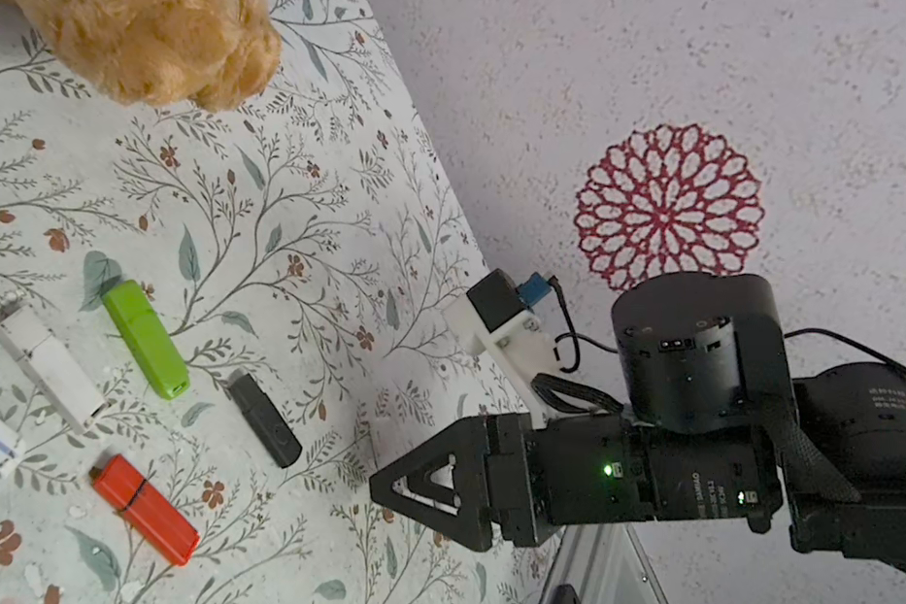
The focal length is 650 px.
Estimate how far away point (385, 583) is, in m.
0.417
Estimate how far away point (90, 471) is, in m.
0.294
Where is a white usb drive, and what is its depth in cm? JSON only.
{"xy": [25, 336], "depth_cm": 28.3}
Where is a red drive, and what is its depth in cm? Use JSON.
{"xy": [122, 486], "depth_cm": 29.5}
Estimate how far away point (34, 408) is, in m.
0.284
